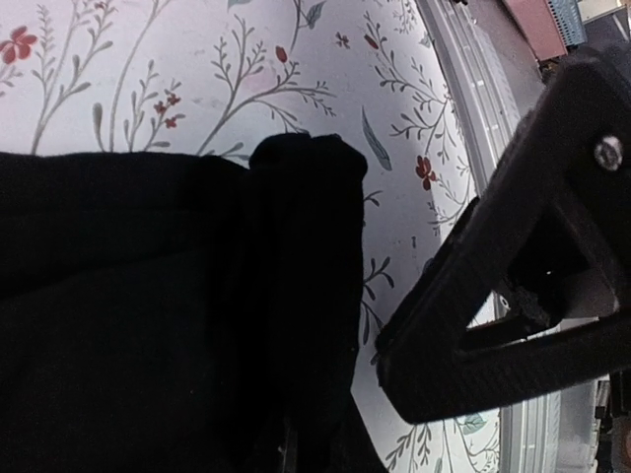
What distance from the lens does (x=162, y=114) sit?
0.092 m

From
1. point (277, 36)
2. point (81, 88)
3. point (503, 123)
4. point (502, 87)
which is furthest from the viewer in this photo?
point (502, 87)

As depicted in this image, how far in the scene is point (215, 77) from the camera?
0.344 feet

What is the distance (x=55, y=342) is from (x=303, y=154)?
7.6 centimetres

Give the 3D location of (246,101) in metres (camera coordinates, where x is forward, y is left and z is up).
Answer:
(0.111, 0.023, 0.046)

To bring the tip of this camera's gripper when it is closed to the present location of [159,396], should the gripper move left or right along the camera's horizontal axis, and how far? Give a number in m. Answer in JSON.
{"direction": "left", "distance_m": 0.038}

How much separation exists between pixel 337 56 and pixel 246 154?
0.077 meters

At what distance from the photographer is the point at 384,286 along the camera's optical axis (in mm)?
134

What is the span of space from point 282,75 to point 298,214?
0.070 m

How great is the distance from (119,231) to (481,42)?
0.388 m

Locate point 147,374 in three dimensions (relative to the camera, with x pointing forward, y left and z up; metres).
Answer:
(0.069, 0.040, -0.034)

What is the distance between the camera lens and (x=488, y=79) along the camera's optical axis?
0.278 metres

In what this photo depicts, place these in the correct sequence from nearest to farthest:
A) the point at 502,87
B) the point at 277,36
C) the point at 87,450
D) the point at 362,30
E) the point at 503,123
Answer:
the point at 87,450, the point at 277,36, the point at 362,30, the point at 503,123, the point at 502,87

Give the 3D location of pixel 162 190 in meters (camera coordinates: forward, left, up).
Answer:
(0.083, 0.040, 0.011)

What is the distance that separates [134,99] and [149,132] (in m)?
0.012

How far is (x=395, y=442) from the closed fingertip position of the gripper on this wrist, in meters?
0.061

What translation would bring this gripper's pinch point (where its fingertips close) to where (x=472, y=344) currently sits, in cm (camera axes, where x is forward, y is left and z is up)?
(2.3, -6.2, 0.8)

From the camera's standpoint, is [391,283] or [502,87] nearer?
[391,283]

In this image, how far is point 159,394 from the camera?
0.229ft

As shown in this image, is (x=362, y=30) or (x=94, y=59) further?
(x=362, y=30)

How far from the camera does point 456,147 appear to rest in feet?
0.650

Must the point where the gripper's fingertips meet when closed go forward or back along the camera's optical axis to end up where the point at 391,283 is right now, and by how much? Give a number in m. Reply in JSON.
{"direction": "forward", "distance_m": 0.043}

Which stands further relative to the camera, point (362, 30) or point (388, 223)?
point (362, 30)

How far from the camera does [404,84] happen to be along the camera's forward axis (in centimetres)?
17.6

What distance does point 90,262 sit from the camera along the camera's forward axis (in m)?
0.066

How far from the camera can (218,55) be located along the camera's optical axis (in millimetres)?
107

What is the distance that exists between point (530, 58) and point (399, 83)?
0.588 meters
